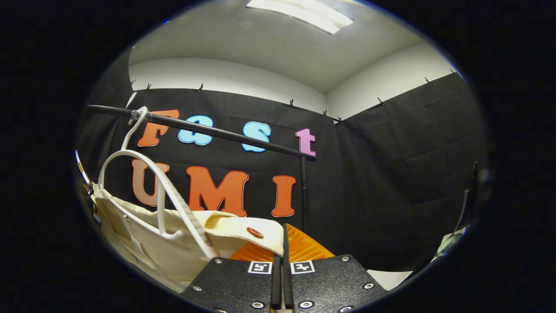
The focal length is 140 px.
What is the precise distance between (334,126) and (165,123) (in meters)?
1.433

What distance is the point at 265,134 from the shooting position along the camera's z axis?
0.975m

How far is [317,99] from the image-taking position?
204.3 centimetres

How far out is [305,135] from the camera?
1100mm

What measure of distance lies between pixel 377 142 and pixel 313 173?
2.122 ft

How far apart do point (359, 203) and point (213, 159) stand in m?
1.176

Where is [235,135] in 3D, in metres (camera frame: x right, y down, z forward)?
(-0.087, -0.054, 0.267)

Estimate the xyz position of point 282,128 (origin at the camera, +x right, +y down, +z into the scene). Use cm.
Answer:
(2.8, -27.8, 105.3)

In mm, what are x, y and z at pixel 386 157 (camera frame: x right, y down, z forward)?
(869, -19, 877)

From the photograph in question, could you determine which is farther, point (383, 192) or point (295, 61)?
point (295, 61)

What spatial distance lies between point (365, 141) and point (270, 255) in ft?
4.268

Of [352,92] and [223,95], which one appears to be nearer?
[223,95]

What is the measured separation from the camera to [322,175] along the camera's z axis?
1083 millimetres

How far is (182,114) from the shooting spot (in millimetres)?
759

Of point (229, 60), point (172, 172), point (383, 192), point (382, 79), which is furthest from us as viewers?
point (229, 60)

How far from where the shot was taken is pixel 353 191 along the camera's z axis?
1.052 meters

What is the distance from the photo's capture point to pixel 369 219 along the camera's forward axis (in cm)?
85.5

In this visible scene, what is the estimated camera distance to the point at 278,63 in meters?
1.569

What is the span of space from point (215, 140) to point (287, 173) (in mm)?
573

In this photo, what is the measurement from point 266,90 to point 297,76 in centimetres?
70.1

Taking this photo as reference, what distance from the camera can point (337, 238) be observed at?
0.953 metres

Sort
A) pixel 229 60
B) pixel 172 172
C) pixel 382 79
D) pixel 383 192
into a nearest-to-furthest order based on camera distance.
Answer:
pixel 172 172, pixel 383 192, pixel 382 79, pixel 229 60

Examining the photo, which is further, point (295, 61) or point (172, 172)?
point (295, 61)
